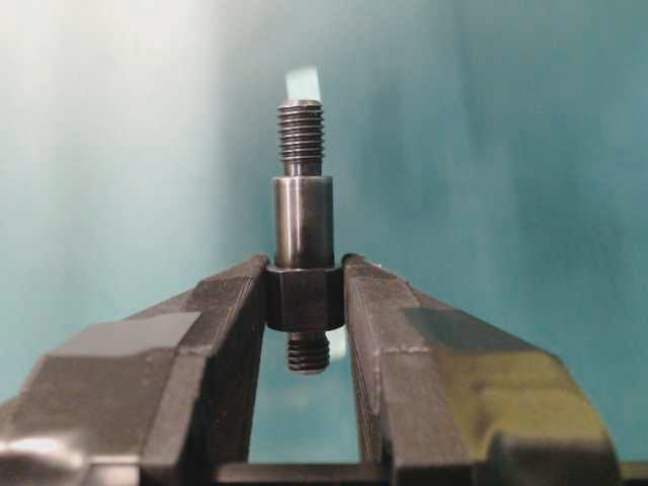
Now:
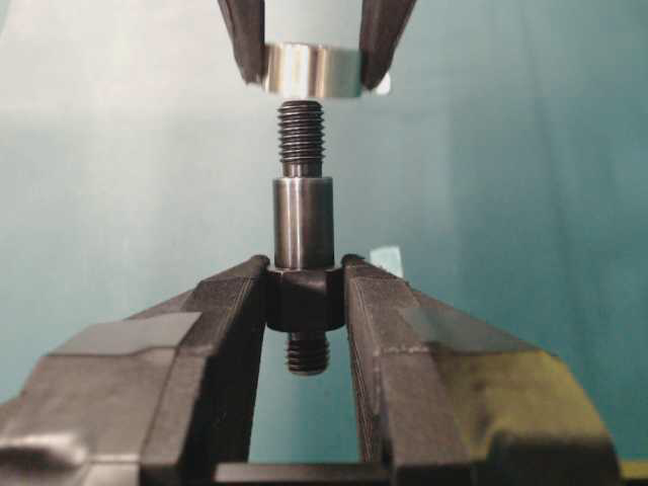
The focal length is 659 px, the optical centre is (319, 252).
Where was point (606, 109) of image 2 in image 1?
out of view
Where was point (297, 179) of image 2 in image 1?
moved
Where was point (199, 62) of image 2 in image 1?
out of view
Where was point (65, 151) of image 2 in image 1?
out of view
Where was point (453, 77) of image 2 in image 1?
out of view
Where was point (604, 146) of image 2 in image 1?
out of view
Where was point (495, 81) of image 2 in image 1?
out of view
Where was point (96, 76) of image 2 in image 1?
out of view
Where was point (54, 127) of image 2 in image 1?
out of view
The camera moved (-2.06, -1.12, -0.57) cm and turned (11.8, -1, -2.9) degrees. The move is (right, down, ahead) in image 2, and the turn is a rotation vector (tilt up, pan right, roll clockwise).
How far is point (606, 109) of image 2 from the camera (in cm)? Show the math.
Same point in image 1: out of view, so can't triangulate
Depth by eye: about 28.3 cm
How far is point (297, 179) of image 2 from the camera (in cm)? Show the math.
Same point in image 1: it moved, so can't triangulate
Depth by eye: about 15.9 cm
